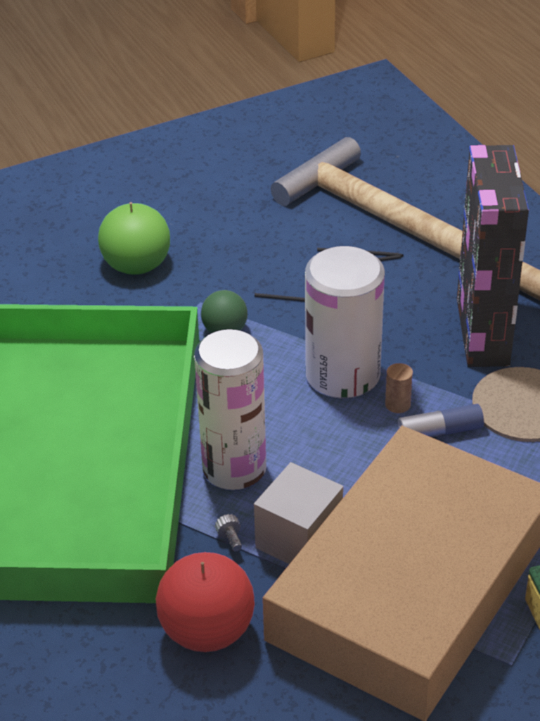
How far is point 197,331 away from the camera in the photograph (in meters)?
1.33

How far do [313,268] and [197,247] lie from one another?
254 millimetres

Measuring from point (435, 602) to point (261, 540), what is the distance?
6.35 inches

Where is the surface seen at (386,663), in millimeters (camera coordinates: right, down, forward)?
(81, 210, 1025)

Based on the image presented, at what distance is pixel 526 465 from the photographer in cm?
122.6

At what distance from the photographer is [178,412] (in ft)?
4.01

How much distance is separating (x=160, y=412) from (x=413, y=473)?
24.5 centimetres

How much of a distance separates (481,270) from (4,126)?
76.07 inches

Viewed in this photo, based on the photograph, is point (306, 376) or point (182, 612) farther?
point (306, 376)

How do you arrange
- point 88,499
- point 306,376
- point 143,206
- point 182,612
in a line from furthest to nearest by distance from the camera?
1. point 143,206
2. point 306,376
3. point 88,499
4. point 182,612

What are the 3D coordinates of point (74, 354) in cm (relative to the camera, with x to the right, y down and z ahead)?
(-17.6, -0.5, 133.5)

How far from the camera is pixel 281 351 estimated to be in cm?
133.8

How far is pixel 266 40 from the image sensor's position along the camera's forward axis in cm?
323.4

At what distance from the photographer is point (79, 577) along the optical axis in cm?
110.8

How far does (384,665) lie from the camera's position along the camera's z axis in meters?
1.03

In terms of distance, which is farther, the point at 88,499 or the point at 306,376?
the point at 306,376

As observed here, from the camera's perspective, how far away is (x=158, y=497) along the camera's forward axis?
47.33 inches
